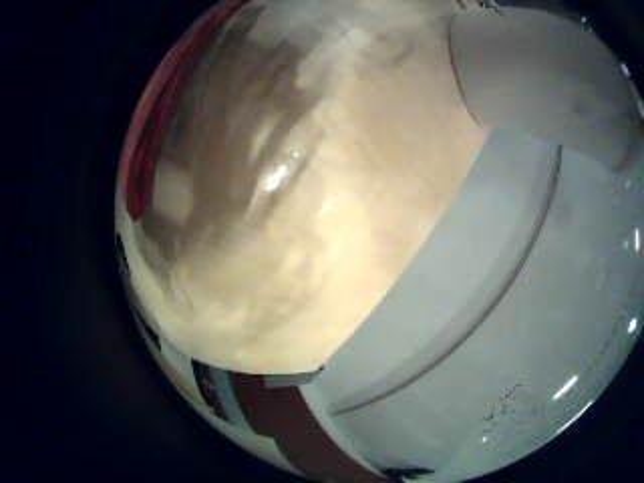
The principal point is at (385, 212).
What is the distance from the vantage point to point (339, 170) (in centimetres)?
9.8

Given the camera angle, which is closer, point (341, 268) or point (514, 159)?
point (341, 268)

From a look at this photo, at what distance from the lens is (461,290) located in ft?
1.661

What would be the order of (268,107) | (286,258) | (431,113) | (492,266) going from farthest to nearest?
(492,266), (431,113), (286,258), (268,107)

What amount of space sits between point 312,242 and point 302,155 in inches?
2.52

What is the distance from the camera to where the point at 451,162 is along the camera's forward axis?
0.168m

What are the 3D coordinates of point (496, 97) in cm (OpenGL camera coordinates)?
(10.7, 11.3, -10.2)

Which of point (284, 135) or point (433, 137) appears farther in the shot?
point (433, 137)

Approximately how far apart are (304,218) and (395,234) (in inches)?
3.71

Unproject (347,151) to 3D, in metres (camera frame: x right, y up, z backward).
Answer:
(-0.027, 0.041, -0.096)

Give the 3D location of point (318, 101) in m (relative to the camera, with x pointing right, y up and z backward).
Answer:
(-0.040, 0.066, -0.071)

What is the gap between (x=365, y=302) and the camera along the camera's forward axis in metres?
0.187

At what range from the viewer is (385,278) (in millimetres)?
188

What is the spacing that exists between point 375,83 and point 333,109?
36 mm

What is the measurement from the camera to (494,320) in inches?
15.21

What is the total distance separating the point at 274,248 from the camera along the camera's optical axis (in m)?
0.091

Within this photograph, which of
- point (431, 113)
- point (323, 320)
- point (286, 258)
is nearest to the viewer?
point (286, 258)

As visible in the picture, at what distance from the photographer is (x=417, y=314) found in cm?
56.7

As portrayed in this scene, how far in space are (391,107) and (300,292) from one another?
0.177m

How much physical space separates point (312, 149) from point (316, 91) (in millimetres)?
36

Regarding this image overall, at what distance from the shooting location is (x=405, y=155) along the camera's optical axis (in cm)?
12.5

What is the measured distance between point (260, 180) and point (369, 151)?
0.074 metres

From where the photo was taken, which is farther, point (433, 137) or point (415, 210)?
point (415, 210)
